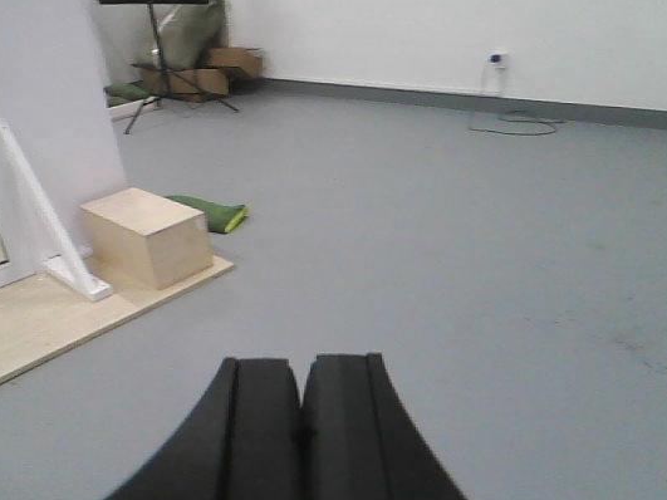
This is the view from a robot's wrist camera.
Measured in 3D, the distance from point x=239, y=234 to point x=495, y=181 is 1.08 m.
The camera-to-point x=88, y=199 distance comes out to 2.46 m.
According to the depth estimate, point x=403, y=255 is 2.11 m from the camera.
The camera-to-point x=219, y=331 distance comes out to 1.83 m.
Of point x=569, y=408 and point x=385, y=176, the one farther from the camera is point x=385, y=176.
